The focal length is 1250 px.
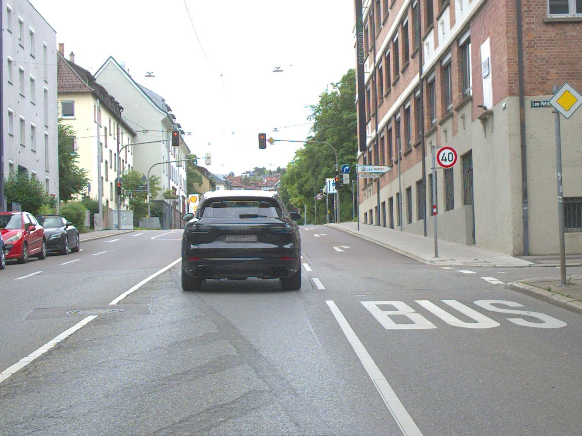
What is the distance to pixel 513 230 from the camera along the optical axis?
3275cm

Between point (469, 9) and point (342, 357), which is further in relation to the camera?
point (469, 9)

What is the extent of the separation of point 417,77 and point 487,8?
61.3ft

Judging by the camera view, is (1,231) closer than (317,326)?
No

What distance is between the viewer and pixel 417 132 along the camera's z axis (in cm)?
5542

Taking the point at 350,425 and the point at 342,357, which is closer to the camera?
the point at 350,425

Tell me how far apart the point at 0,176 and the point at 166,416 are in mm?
41507

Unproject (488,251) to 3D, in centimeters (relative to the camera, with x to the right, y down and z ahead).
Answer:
(530, 89, 3352)

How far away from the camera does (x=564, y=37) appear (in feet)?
104

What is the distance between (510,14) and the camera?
3242 cm

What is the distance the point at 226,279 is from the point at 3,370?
9.16m

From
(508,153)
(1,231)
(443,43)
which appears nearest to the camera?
(1,231)

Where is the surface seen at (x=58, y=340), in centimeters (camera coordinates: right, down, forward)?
(-250, 131, 1342)

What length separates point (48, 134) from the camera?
73216 mm

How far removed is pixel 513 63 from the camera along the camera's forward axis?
32.3m

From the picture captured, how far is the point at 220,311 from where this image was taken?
16.8 m

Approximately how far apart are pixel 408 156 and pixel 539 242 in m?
26.7

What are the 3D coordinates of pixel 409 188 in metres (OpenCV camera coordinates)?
(5.55, -1.38, 58.63)

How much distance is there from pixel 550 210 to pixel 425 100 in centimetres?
2071

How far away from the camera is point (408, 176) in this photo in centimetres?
5822

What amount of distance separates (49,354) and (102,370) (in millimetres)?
1362

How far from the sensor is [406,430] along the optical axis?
27.1ft

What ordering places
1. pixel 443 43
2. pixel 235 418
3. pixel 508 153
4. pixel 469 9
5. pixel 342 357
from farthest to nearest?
pixel 443 43 → pixel 469 9 → pixel 508 153 → pixel 342 357 → pixel 235 418
